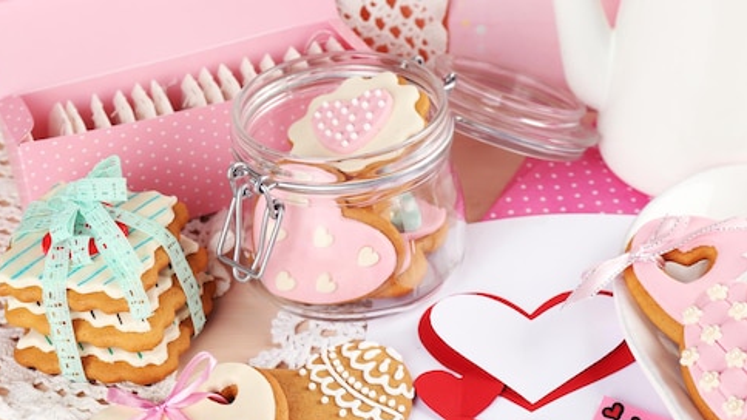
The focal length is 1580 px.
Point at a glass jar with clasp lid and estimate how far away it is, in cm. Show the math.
Position in the image: (348, 184)
Endpoints: (301, 314), (391, 57)
Span in the image = sqrt((391 - 301)^2 + (314 - 57)^2) = 272 px
Physical span: about 12.3 cm
Distance = focal length * physical span / span in the image = 1580 * 12.3 / 272 = 71.4 cm
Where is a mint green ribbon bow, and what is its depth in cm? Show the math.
Position in the image: (116, 250)
Endpoints: (85, 379), (91, 170)
Span in the image = sqrt((91 - 85)^2 + (379 - 170)^2) = 209 px
Physical span: about 9.0 cm
Distance = focal length * physical span / span in the image = 1580 * 9.0 / 209 = 68.0 cm
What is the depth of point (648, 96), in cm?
74.2
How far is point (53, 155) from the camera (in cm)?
73.4
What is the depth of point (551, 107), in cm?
81.0
